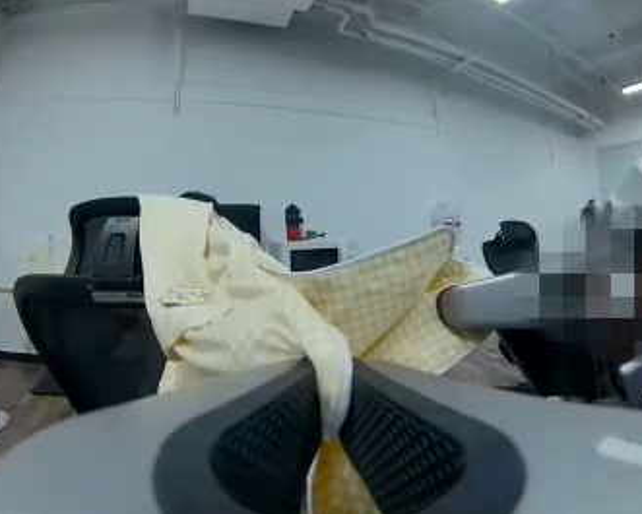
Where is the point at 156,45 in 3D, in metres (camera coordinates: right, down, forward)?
(-1.435, -1.756, 1.908)

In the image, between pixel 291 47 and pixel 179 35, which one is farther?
pixel 291 47

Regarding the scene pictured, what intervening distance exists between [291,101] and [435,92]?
5.794 feet

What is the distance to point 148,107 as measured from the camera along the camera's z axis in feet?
6.50

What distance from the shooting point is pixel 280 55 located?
2282mm

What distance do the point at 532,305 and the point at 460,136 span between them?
143.75 inches

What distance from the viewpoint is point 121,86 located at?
1873 mm

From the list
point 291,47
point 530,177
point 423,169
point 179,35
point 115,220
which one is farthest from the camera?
point 530,177

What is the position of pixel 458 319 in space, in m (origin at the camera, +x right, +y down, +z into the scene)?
(0.080, 0.038, 0.162)

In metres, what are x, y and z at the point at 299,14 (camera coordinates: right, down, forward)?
(-0.217, -2.297, 2.216)

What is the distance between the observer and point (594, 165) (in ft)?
15.01

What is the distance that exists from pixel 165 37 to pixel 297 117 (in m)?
1.39

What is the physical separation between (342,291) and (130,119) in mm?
2615

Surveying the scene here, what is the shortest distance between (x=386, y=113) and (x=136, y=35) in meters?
2.48

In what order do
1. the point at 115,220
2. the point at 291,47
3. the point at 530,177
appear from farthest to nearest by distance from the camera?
the point at 530,177 > the point at 291,47 > the point at 115,220

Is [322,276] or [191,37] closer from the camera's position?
[322,276]

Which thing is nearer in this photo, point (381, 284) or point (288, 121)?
point (381, 284)

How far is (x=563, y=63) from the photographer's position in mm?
3133

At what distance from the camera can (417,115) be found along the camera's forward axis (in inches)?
112.22

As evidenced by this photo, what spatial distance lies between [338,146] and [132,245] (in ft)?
8.00

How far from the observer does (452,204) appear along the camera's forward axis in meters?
2.92

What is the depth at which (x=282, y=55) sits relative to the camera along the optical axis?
2.29 metres

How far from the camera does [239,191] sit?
2319 mm
